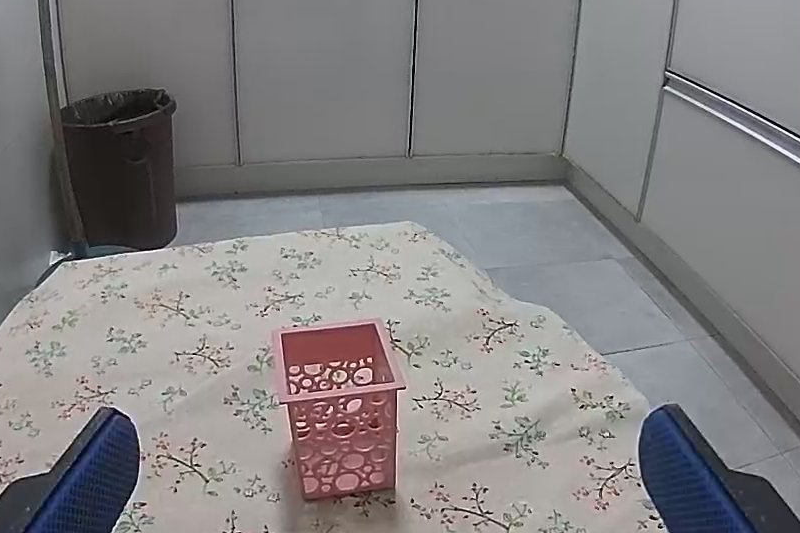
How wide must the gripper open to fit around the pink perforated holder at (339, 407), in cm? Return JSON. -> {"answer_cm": 6.9}
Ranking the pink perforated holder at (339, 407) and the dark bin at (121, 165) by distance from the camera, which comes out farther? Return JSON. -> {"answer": "dark bin"}
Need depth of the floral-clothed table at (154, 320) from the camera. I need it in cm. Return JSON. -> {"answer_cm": 57.5}
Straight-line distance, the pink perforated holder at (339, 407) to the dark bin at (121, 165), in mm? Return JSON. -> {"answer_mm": 900}
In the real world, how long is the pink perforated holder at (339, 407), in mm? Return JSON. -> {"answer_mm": 123}
